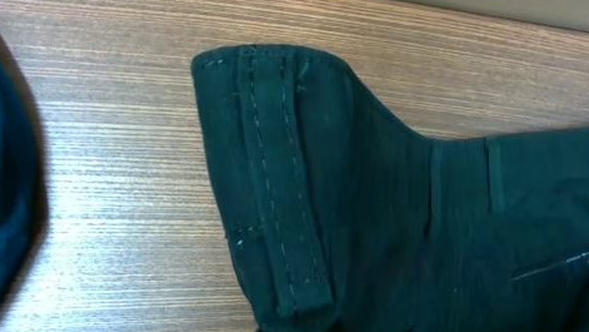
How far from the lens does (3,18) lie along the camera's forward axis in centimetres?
26.2

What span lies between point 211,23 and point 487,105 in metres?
0.210

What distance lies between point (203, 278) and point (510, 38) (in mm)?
291

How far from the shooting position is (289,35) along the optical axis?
0.288 metres

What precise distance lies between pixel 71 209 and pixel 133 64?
99 millimetres

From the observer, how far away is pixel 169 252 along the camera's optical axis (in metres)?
0.252

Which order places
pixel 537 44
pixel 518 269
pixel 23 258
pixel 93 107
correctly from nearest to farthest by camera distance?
1. pixel 23 258
2. pixel 93 107
3. pixel 518 269
4. pixel 537 44

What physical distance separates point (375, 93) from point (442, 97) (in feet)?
0.169

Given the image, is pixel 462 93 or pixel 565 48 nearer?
pixel 462 93

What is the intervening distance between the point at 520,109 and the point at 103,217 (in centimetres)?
30.4

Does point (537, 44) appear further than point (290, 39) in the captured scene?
Yes

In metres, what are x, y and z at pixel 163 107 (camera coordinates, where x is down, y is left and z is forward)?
(-0.038, 0.085, 0.267)

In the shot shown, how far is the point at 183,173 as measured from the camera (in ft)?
0.857

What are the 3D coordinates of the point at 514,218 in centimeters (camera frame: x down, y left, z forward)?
(3.8, -15.8, 28.5)

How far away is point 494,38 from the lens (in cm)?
31.2

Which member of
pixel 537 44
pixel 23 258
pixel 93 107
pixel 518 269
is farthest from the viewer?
pixel 537 44

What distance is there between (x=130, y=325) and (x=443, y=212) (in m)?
0.215

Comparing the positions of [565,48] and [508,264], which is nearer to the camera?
[508,264]

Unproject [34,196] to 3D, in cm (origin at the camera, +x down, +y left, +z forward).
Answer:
(1.8, 15.4, 24.4)

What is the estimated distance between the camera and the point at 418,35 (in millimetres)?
302

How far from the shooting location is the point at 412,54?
299mm

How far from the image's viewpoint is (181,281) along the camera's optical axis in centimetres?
25.0

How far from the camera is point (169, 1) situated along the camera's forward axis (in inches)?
11.01
